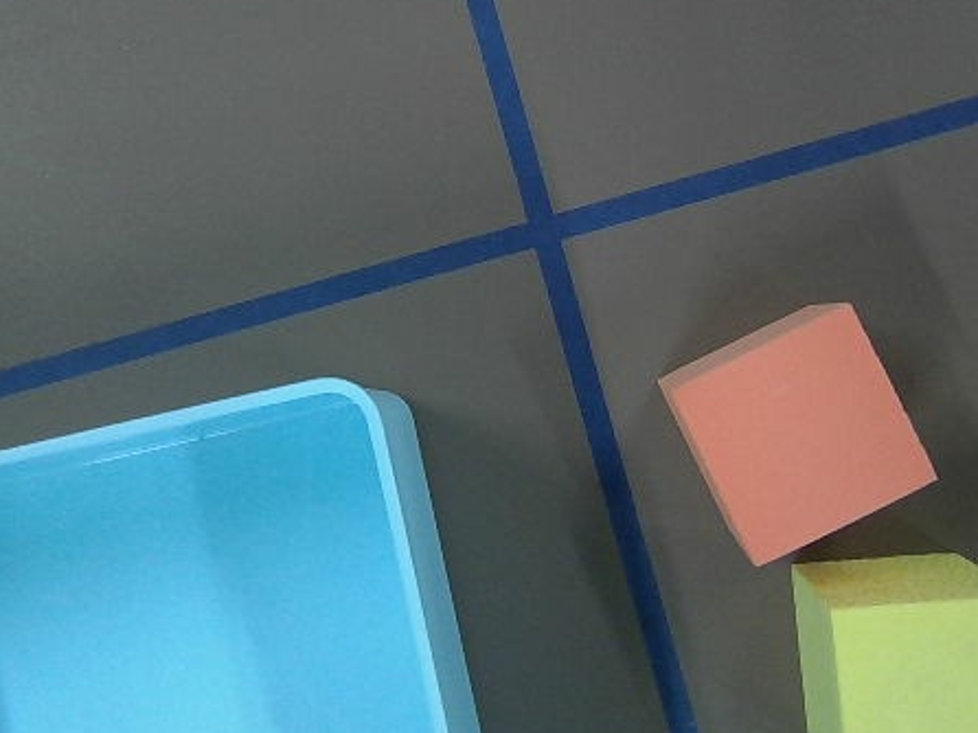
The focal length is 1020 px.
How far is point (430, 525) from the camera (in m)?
0.350
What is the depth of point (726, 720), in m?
0.366
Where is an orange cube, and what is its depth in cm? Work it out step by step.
Pixel: (797, 429)
Opposite edges: (704, 476), (888, 384)
Size in the image = √((888 - 704)² + (476 - 384)²) = 206 px
Physical size ≈ 6.3 cm
Depth = focal length × physical size / size in the image = 1020 × 6.3 / 206 = 31.2 cm
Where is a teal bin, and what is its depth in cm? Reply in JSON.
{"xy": [194, 600], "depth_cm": 37.4}
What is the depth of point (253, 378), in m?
0.380
